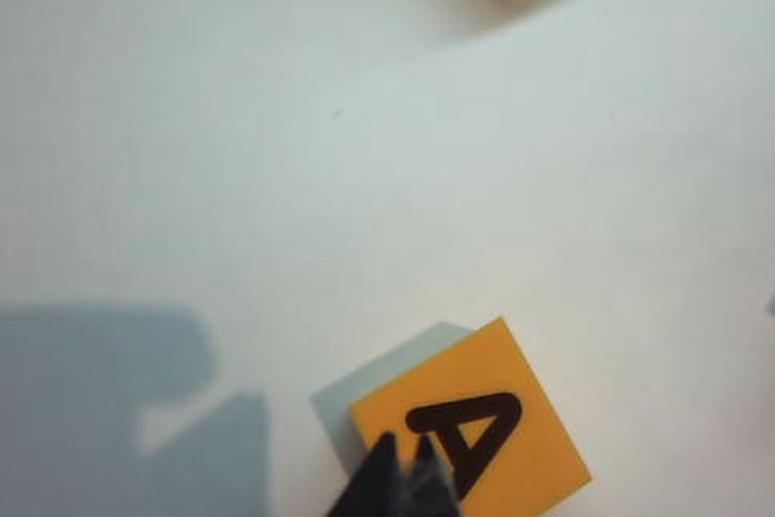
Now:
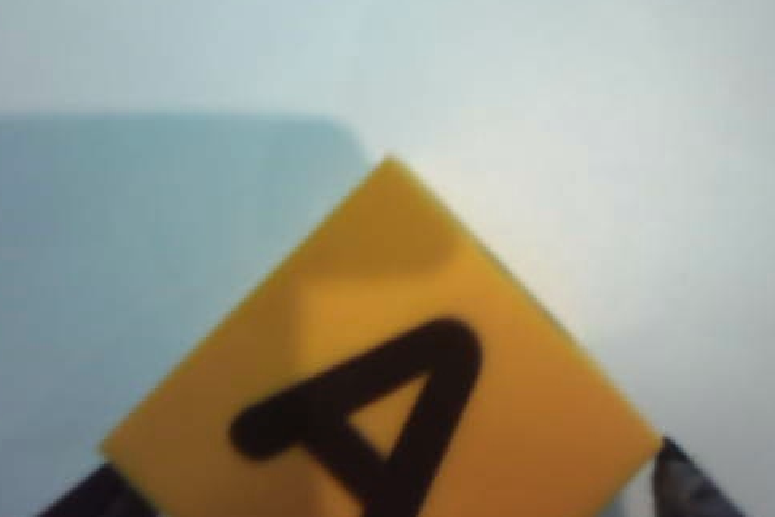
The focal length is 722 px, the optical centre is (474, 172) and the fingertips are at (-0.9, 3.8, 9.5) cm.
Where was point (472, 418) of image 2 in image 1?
[512, 441]
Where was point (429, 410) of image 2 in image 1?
[493, 432]
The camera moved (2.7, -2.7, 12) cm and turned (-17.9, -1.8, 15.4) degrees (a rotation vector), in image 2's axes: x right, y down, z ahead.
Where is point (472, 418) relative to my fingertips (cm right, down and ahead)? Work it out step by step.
Match in image 1: (512, 441)
Lens distortion: small
With the camera's turn undone = (512, 441) rotated by (17.9, 1.8, -15.4) degrees = (569, 186)
Parallax in y = 186 - 418 = -232 px
Pixels from centre = 186 - 172 = 14 px
Depth = (focal length * move down - pixels from centre * move ahead) / parallax = (722 * (-2.7) - 14 * 12) / (-232) = (-1949.4 - 168) / (-232) = -2117.4 / (-232) = 9.1 cm
Right of the camera = (x - centre x) * depth / focal length = (472 - 474) * 9.1 / 722 = 0.0 cm
Down from the camera = (y - centre y) * depth / focal length = (418 - 172) * 9.1 / 722 = 3.1 cm
From the fingertips = (right, down, depth) - fingertips = (0.0, 3.1, 9.1) - (-0.9, 3.8, 9.5) = (0.9, -0.7, -0.4) cm
Is that point where the fingertips would close? yes
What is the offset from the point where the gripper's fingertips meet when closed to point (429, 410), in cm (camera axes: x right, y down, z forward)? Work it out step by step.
Match in image 1: (493, 432)
Lens distortion: small
With the camera's turn undone = (493, 432) rotated by (17.9, 1.8, -15.4) degrees = (549, 183)
Parallax in y = 183 - 410 = -227 px
Pixels from centre = 183 - 172 = 11 px
Depth = (focal length * move down - pixels from centre * move ahead) / parallax = (722 * (-2.7) - 11 * 12) / (-227) = (-1949.4 - 132) / (-227) = -2081.4 / (-227) = 9.2 cm
Right of the camera = (x - centre x) * depth / focal length = (429 - 474) * 9.2 / 722 = -0.6 cm
Down from the camera = (y - centre y) * depth / focal length = (410 - 172) * 9.2 / 722 = 3.0 cm
From the fingertips = (right, down, depth) - fingertips = (-0.6, 3.0, 9.2) - (-0.9, 3.8, 9.5) = (0.3, -0.8, -0.3) cm
Is that point where the fingertips would close? yes
